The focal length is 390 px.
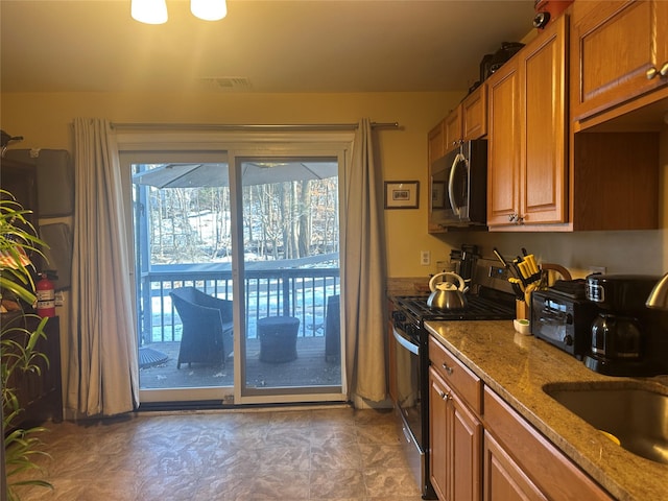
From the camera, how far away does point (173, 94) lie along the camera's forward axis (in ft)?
9.75

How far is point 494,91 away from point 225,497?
2503mm

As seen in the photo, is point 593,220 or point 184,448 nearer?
point 593,220

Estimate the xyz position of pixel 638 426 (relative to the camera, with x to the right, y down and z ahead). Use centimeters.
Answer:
(90, 52, 115)

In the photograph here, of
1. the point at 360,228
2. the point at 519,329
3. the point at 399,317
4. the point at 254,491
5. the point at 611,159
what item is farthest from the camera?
the point at 360,228

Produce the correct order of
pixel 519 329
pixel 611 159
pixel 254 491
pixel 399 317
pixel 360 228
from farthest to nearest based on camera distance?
1. pixel 360 228
2. pixel 399 317
3. pixel 254 491
4. pixel 519 329
5. pixel 611 159

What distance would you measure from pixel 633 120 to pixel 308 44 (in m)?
1.69

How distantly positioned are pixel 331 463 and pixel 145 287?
203 centimetres

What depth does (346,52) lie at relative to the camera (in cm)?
237

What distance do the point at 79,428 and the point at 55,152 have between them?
1.99 metres

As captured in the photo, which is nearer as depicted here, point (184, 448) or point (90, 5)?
point (90, 5)

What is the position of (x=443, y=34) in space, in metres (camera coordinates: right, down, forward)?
(0.61, -1.21, 2.19)

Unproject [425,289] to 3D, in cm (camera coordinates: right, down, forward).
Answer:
(70, 30, 298)

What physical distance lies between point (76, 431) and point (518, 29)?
12.5 ft

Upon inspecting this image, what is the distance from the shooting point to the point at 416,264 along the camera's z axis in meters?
3.13

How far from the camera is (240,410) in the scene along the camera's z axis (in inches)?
120

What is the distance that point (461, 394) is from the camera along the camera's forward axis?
152cm

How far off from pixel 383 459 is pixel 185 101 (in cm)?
286

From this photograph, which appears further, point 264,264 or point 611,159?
point 264,264

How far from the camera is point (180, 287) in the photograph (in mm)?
3299

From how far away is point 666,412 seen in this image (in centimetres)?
112

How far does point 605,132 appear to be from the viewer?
1361 millimetres

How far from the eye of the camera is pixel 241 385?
123 inches
